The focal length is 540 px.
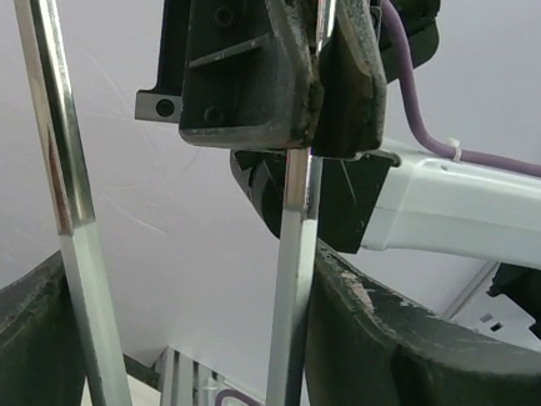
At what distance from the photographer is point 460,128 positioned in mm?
670

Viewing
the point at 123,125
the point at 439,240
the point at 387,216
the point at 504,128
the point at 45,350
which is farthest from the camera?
the point at 504,128

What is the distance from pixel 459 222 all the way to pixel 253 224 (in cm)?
37.5

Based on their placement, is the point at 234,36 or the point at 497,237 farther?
the point at 497,237

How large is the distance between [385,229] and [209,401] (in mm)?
441

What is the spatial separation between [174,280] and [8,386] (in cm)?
63.2

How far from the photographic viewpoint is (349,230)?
1.008ft

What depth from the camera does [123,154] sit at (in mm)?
634

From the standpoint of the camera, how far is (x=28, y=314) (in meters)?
0.086

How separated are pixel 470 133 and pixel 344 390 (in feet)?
2.070

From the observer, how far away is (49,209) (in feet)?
2.100

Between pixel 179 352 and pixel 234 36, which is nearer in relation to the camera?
pixel 234 36

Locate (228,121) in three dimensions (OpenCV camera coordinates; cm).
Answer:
(-1.2, -2.1, 14.1)

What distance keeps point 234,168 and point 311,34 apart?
205mm

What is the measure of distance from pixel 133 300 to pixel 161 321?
0.048m

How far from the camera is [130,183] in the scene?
2.119ft

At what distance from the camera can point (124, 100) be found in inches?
24.22

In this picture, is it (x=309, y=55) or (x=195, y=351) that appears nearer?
(x=309, y=55)

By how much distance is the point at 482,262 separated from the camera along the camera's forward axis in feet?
2.428

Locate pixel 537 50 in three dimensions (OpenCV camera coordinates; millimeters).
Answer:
(305, -177, 655)

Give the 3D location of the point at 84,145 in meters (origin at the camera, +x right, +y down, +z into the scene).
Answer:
(-0.224, -0.069, 0.624)

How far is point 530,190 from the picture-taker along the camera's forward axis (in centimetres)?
34.3

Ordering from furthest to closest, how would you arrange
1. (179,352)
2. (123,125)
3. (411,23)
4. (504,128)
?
(179,352) → (504,128) → (123,125) → (411,23)
